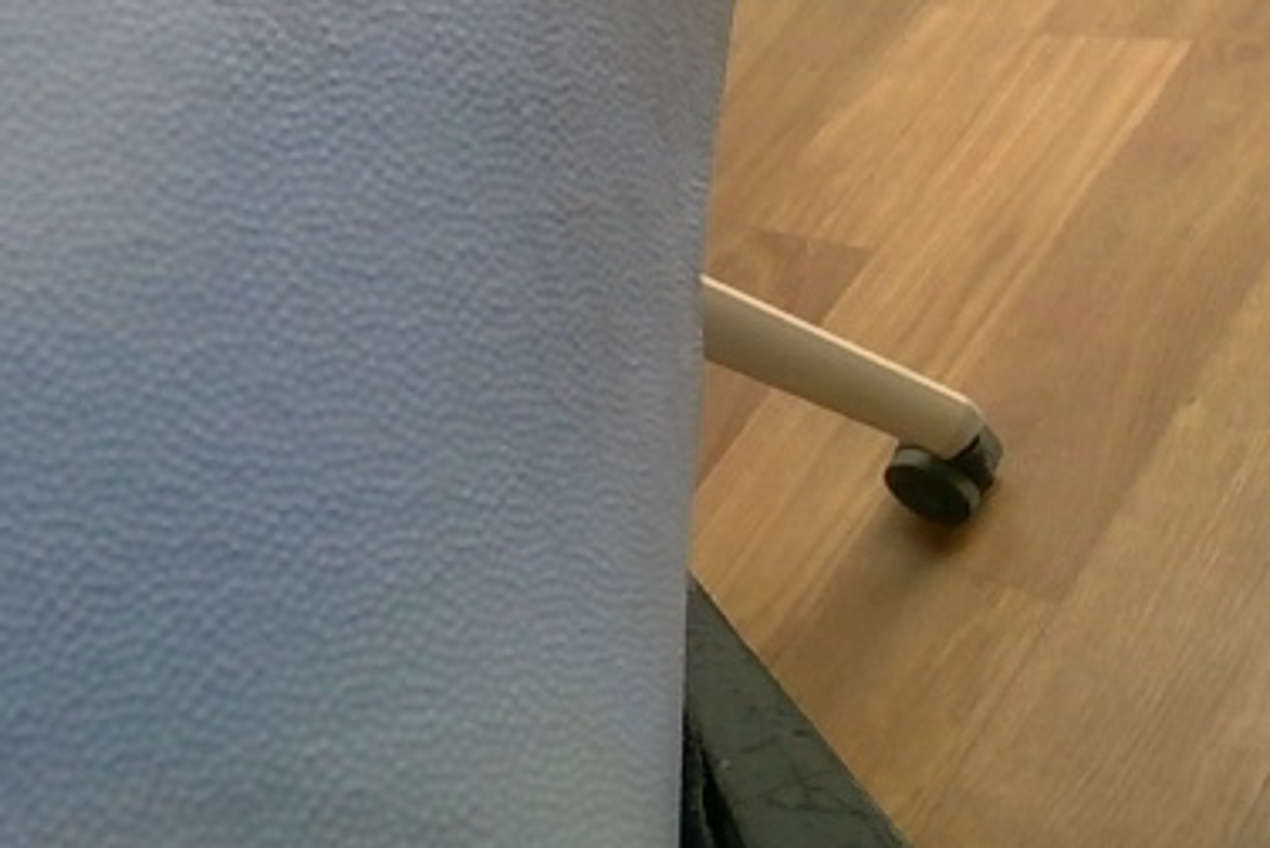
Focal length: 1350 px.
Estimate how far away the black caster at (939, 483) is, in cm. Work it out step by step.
Real size ~ 5.3 cm
Endpoints: (891, 493), (994, 473)
Size in pixels = sqrt((994 - 891)**2 + (493 - 473)**2) = 105 px
Distance = focal length * real size / size in pixels = 1350 * 5.3 / 105 = 68.1 cm
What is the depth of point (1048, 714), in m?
0.622
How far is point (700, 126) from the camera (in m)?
0.073
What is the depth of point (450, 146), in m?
0.062
